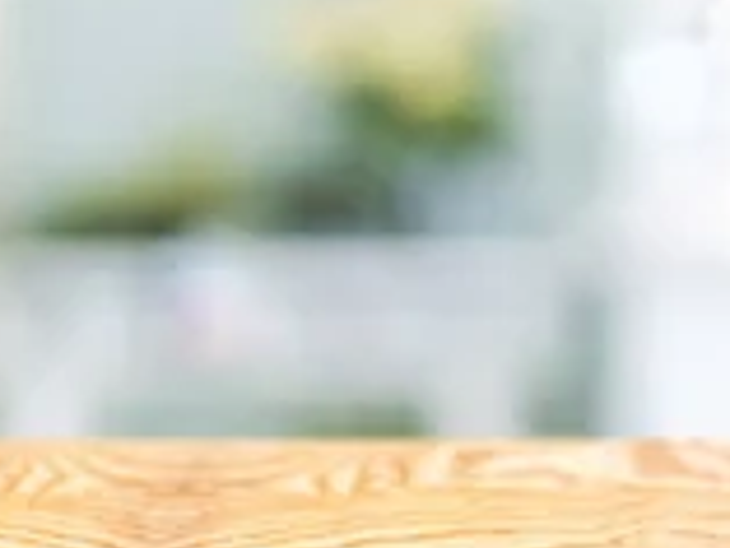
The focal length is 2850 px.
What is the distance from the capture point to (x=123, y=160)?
432 cm

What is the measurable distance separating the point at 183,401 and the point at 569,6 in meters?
0.85

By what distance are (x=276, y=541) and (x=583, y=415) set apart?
300cm

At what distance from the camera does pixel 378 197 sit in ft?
13.7

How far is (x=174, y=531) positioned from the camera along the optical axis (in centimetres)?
135

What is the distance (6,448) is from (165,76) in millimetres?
2756

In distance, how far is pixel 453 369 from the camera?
3.95 meters

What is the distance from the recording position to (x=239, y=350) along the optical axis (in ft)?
12.9

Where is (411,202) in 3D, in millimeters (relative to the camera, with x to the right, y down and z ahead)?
(69, -106, 4191)

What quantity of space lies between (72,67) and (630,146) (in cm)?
85

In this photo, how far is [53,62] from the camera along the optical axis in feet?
14.2

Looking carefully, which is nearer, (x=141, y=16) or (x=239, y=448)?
(x=239, y=448)

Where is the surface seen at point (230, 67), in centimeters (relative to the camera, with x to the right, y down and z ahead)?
(-20, -31, 430)

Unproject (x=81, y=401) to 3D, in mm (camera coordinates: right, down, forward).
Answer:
(-388, 175, 3946)

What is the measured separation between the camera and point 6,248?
430 cm

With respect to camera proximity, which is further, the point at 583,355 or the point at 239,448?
the point at 583,355

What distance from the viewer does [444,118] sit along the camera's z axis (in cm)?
415

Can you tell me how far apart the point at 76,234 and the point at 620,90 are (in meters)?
0.82

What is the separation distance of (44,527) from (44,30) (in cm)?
302

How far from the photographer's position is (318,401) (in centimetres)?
436

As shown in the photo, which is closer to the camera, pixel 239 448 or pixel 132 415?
pixel 239 448
